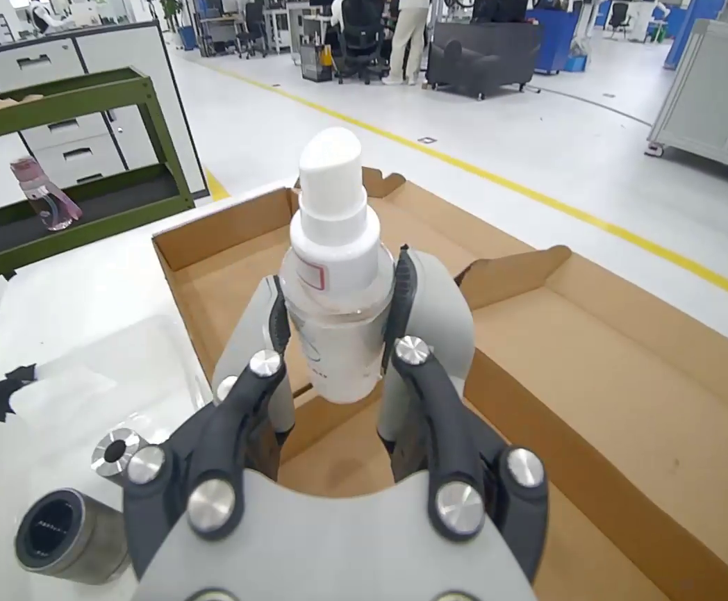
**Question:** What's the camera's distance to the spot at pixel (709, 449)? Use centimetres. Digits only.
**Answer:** 25.5

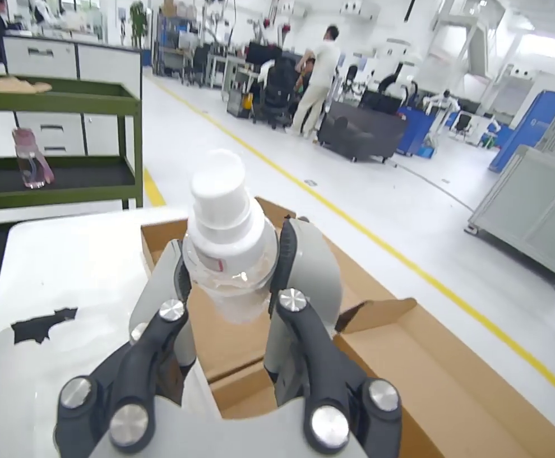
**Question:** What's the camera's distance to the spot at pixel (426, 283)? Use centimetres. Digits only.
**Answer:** 168.3

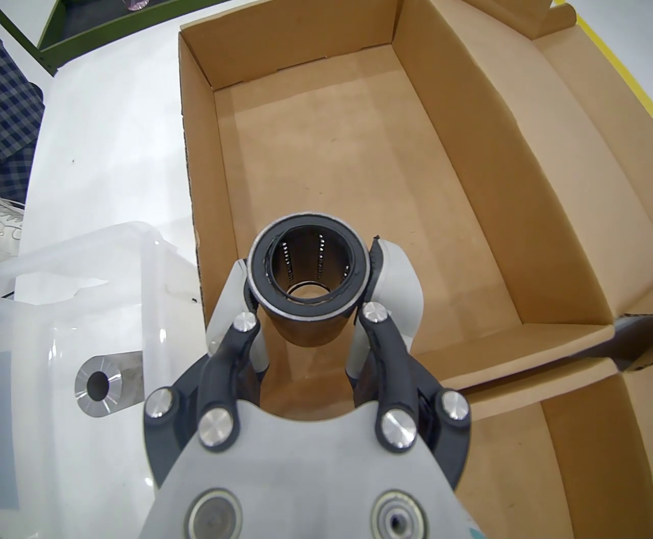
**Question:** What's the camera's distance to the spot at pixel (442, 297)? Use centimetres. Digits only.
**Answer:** 18.4

